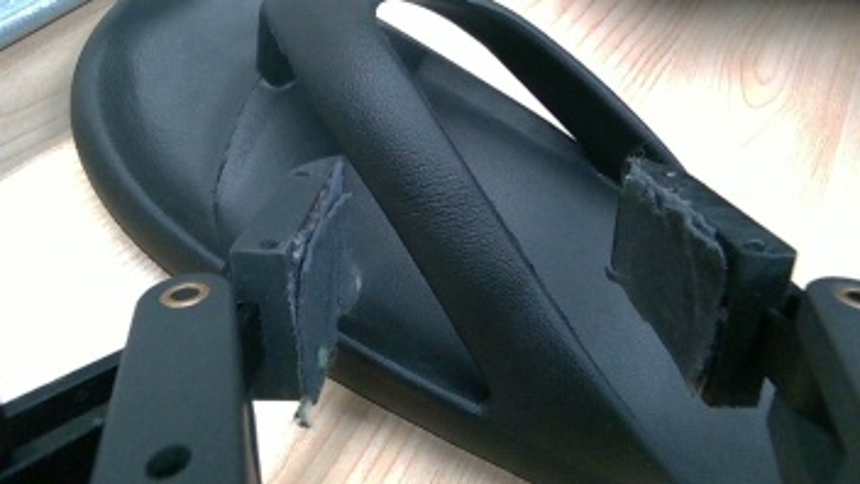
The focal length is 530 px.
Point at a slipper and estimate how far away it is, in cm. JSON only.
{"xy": [247, 79], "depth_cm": 17.6}
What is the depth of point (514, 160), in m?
0.178
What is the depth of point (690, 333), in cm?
8.2
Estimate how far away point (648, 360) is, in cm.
14.1
